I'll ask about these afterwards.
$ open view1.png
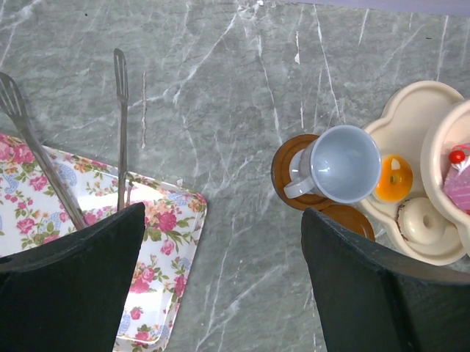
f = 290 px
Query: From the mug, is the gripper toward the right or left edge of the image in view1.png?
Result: Left.
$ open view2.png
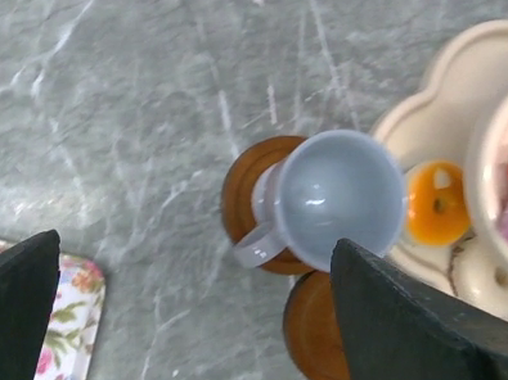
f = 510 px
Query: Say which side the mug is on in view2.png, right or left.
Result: Right.
